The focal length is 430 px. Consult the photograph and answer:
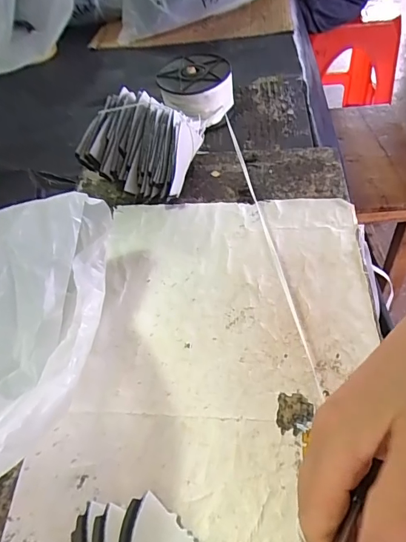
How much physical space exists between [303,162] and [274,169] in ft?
0.110

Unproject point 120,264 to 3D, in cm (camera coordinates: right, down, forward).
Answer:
(-7.8, -0.6, 40.3)

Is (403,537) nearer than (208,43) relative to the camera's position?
Yes

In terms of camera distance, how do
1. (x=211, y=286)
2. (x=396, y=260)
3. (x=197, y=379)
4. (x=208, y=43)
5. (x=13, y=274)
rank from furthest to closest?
1. (x=396, y=260)
2. (x=208, y=43)
3. (x=211, y=286)
4. (x=197, y=379)
5. (x=13, y=274)

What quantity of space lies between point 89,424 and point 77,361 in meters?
0.078

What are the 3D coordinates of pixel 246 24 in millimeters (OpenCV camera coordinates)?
(79, -444, 771)

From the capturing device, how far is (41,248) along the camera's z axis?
0.953 ft

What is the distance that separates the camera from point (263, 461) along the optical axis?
27.9 centimetres

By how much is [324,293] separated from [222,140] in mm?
254

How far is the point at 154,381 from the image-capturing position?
1.058 ft

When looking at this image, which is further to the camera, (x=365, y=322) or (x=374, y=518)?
(x=365, y=322)

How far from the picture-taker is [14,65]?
2.604 feet

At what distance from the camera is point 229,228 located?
0.419 meters

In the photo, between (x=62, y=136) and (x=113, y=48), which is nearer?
(x=62, y=136)

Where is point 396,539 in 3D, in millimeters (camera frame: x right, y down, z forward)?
(75, 103, 164)

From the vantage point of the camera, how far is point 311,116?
57.0cm

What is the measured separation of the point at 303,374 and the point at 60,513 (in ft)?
0.609

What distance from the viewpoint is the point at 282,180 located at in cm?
45.9

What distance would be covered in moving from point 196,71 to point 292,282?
312 mm

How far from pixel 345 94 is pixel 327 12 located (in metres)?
0.792

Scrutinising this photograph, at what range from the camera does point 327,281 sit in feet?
1.206

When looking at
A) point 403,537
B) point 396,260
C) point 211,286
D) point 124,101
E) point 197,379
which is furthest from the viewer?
point 396,260

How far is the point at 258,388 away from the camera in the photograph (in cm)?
31.2
